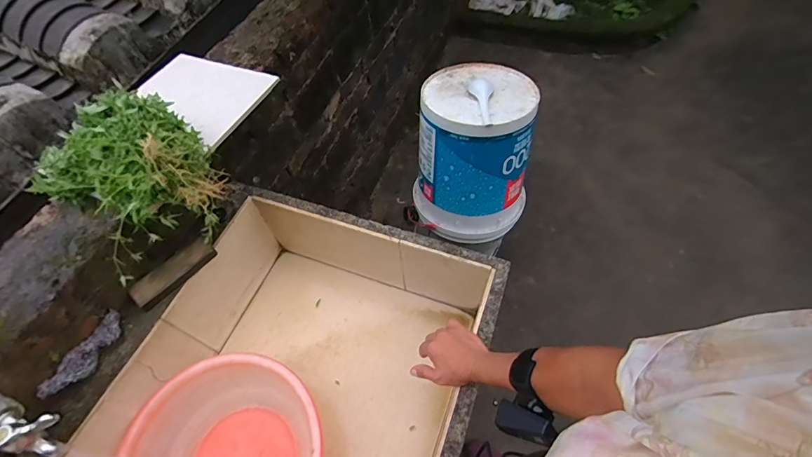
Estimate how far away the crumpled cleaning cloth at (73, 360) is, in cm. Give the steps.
Edges: (38, 398), (120, 316)
Physical size ≈ 18.2 cm
Apparent size = √((120 - 38)² + (398 - 316)²) = 116 px
Focal length ≈ 390 px
Depth = focal length · physical size / apparent size = 390 · 18.2 / 116 = 61.2 cm
